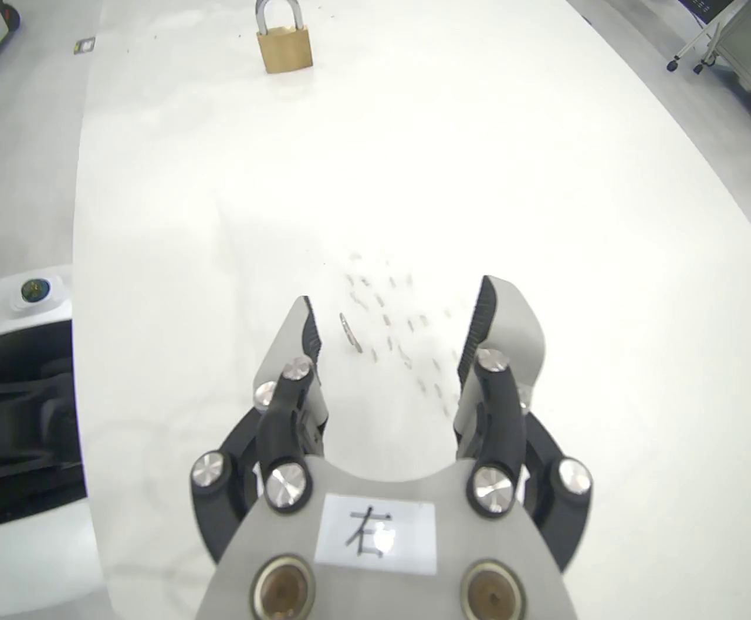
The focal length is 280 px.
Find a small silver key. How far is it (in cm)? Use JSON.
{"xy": [349, 331], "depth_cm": 17.9}
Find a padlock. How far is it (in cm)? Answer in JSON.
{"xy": [284, 41], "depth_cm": 23.4}
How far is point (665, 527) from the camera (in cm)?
15.6
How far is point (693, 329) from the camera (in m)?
0.204
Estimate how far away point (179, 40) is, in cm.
26.3
